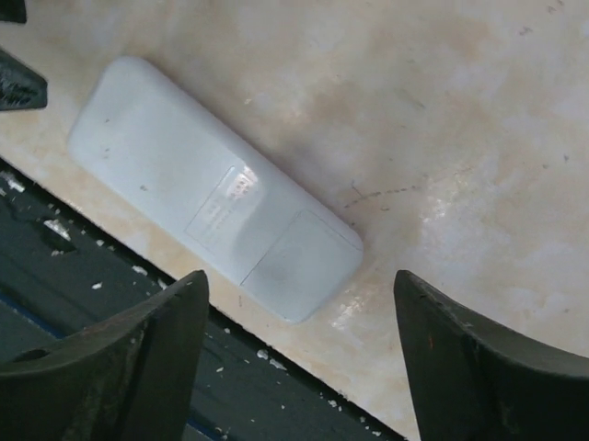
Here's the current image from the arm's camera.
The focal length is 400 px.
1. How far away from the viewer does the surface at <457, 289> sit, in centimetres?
Roughly 18.4 cm from the viewpoint.
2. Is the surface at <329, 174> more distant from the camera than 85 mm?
yes
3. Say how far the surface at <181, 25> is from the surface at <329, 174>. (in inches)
Best guess: 3.5 in.
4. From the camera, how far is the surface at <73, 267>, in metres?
I'd say 0.209 m.
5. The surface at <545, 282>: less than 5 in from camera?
no
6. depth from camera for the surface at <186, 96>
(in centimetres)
Maybe 16.6 cm.
